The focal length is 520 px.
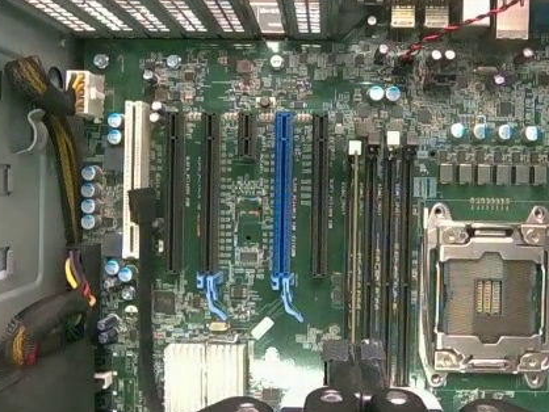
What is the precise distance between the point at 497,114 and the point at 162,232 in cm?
20.1

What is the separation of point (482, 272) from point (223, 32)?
0.640 ft

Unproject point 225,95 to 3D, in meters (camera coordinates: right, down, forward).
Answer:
(-0.028, -0.063, 0.295)

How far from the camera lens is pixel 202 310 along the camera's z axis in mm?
302

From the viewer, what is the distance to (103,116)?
302 mm

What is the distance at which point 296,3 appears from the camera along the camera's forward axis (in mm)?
230

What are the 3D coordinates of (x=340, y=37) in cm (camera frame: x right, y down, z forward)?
(3.8, -9.6, 28.7)

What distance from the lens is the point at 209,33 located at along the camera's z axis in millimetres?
284

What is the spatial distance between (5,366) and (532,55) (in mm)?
300

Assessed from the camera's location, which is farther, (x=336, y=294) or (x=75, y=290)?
(x=336, y=294)

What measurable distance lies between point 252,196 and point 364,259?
0.07 m

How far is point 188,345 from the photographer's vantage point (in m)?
0.30

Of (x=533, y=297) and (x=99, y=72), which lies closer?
(x=533, y=297)

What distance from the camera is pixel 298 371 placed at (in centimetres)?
29.8

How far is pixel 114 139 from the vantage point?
0.29 meters

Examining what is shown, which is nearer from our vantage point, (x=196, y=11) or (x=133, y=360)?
(x=196, y=11)

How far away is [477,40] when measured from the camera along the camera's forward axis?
0.907 feet

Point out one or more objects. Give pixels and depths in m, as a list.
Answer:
- socket (485,299): 0.284 m
